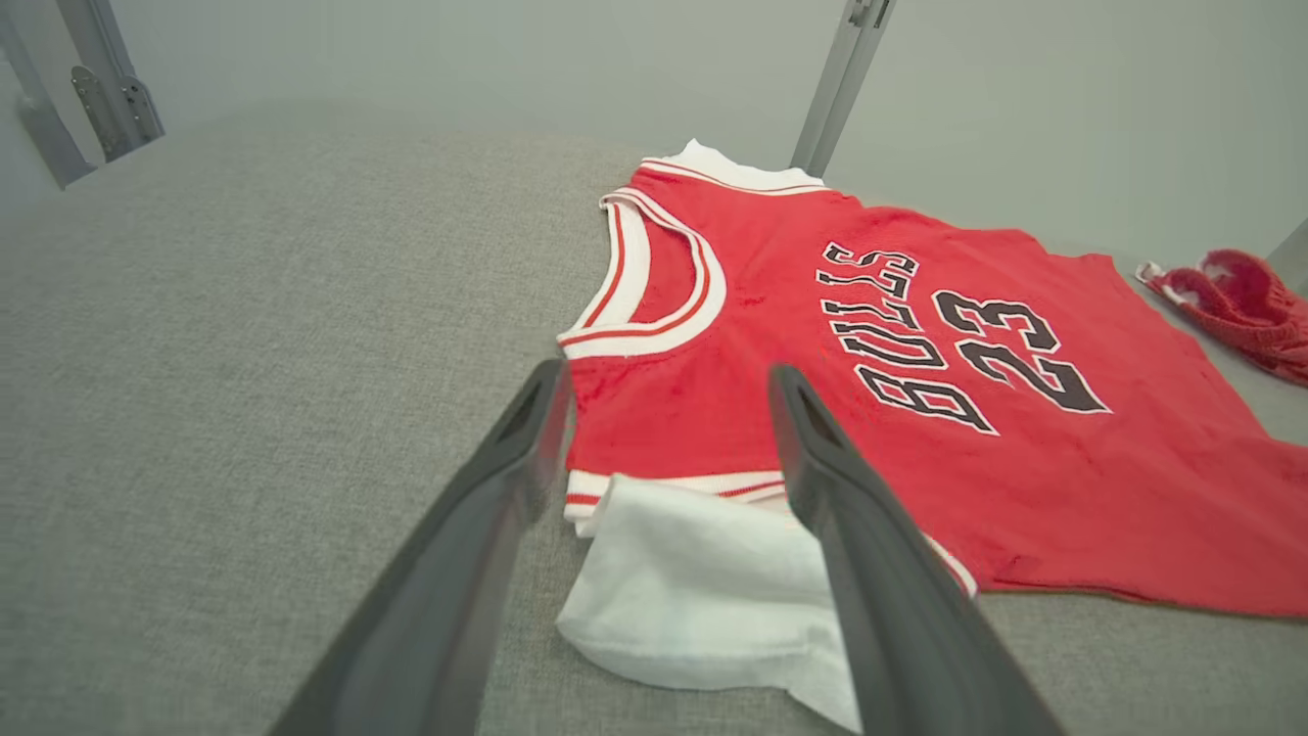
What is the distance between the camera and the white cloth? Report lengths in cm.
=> 14.8
